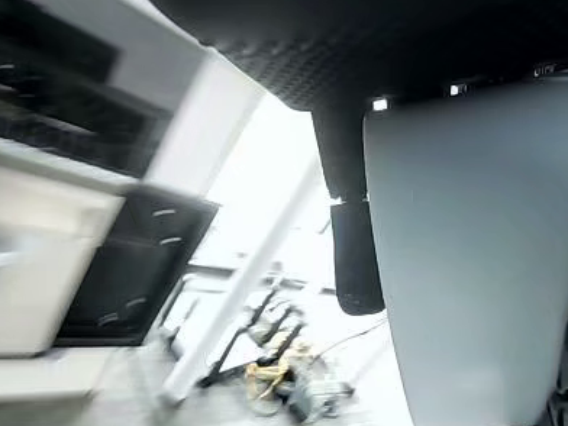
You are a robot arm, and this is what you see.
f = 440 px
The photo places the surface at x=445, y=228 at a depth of 3 inches.
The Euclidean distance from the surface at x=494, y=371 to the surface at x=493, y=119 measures 2 inches.
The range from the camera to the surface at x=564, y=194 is 3 inches.
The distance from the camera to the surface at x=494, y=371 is 3 inches.
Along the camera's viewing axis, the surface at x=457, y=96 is 3 inches out.
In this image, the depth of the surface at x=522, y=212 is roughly 3 inches.
